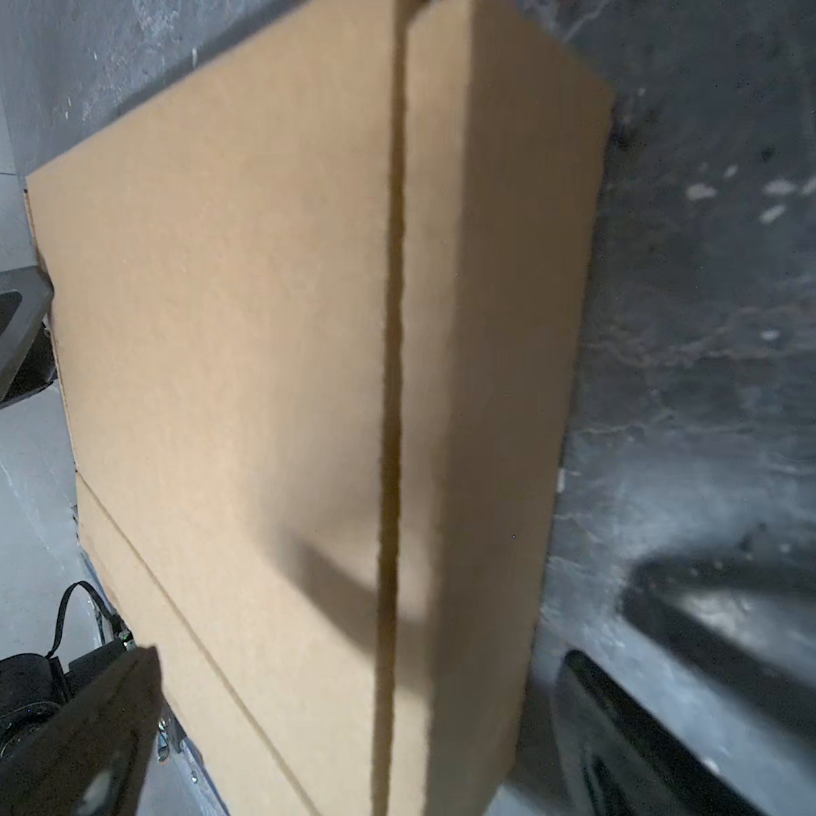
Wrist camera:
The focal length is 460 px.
**Question:** What distance along the pointing axis separates the jaws from the cardboard seen at <315, 259>? Use m. Digits only.
**Answer:** 0.021

**Question:** How far does the cardboard seen at <315, 259> sit to either side of the jaws? Use m. Digits only. Positive means right.
**Answer:** -0.006

**Question:** Along the gripper frame's vertical axis, how far is the cardboard seen at <315, 259> from where the gripper points? Use m. Digits only. Count up as positive.
**Answer:** 0.073

